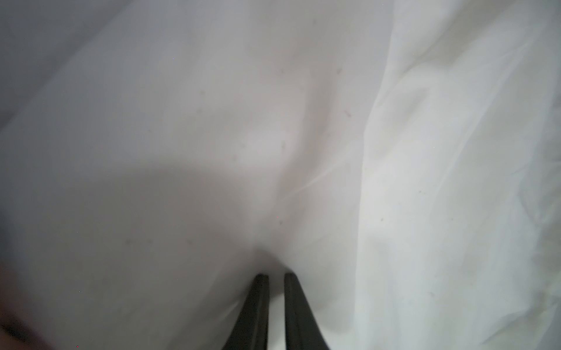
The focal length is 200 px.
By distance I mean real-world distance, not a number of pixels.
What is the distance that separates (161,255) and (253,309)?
0.039 meters

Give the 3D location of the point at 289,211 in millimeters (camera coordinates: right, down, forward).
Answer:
(5, 17, 89)

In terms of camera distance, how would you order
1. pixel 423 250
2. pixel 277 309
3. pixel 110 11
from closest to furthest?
pixel 110 11 → pixel 277 309 → pixel 423 250

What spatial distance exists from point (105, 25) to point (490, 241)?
229 mm

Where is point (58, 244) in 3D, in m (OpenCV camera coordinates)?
(-0.072, 0.023, 0.065)

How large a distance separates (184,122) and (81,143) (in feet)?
0.107

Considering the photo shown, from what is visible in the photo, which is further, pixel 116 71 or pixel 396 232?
pixel 396 232

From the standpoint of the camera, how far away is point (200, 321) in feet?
0.262

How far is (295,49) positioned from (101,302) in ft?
0.383

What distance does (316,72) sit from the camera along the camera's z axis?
0.088 metres

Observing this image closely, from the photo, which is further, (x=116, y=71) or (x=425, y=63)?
(x=425, y=63)

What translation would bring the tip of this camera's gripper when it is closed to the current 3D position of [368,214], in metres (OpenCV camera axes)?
(0.046, -0.030, 0.005)

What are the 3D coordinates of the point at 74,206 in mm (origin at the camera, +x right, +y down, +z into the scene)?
(-68, 11, 65)

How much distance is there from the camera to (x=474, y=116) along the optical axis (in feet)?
0.391

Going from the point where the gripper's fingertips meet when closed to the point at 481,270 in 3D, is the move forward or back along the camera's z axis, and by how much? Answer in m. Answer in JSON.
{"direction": "forward", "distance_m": 0.035}

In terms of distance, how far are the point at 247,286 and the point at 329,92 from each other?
0.290ft

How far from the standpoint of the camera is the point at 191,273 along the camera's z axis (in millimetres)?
78

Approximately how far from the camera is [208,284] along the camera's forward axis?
0.080 m

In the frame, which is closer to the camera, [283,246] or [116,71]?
[116,71]

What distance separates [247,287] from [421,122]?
0.119m

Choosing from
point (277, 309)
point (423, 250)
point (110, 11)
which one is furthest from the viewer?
point (423, 250)

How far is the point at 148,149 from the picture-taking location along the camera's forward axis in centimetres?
7.1

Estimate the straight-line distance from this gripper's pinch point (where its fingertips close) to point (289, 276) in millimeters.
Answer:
11

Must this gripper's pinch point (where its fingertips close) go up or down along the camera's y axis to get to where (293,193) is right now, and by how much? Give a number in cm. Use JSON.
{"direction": "up", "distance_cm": 4.1}

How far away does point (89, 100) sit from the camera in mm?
65

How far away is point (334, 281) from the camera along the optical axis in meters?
0.095

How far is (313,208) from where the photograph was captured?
92mm
